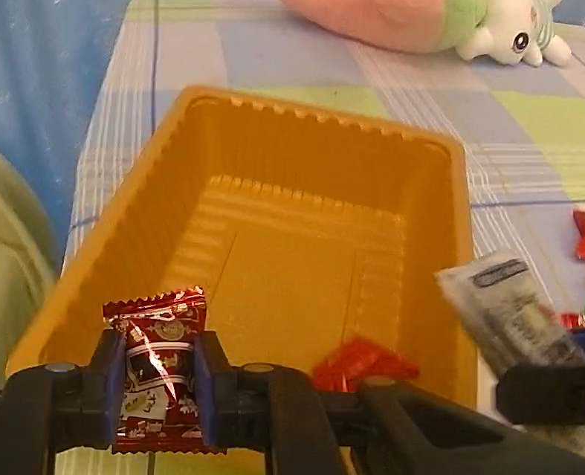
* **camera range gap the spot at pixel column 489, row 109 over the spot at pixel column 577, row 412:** 16.2 in
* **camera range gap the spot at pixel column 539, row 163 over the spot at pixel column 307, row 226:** 3.8 in
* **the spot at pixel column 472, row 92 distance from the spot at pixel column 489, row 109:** 1.3 in
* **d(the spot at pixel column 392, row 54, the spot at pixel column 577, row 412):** 21.4 in
